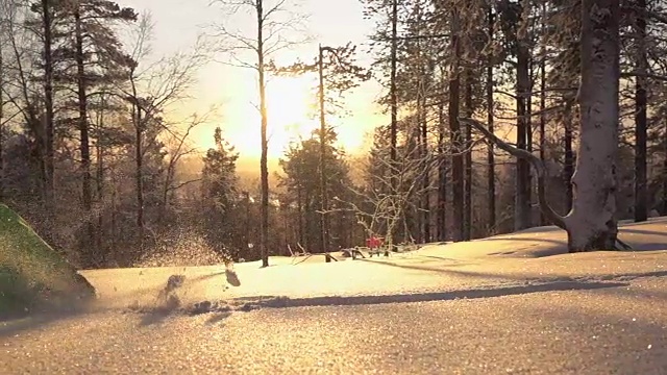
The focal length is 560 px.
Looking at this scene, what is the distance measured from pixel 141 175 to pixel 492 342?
22924 mm

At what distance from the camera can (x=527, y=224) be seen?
68.0 feet

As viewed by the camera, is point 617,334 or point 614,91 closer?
point 617,334

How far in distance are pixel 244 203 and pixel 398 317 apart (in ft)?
159

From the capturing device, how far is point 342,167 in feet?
136

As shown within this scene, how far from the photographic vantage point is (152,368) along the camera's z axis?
6.72ft

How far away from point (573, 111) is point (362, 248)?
4565 mm

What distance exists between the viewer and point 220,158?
46750mm

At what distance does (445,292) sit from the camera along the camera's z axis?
3.29 meters

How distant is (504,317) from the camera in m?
2.61

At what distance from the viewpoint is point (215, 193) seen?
3881 cm

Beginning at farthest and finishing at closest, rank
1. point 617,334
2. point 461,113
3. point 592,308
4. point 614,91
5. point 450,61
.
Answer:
point 461,113, point 450,61, point 614,91, point 592,308, point 617,334

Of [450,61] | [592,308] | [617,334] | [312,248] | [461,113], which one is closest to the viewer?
[617,334]

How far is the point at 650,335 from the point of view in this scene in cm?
219

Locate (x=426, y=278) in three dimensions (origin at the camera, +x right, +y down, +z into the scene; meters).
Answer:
(0.66, 0.64, 3.94)

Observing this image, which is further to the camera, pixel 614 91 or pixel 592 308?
pixel 614 91

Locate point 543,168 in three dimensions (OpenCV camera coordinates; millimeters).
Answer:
(2800, -257, 7461)

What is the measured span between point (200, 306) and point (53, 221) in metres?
15.6

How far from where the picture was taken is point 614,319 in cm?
245

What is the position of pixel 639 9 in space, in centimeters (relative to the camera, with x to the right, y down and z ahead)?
(464, -270, 849)

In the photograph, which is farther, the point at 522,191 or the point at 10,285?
the point at 522,191

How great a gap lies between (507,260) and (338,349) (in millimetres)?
3666

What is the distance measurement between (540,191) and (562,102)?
265 cm
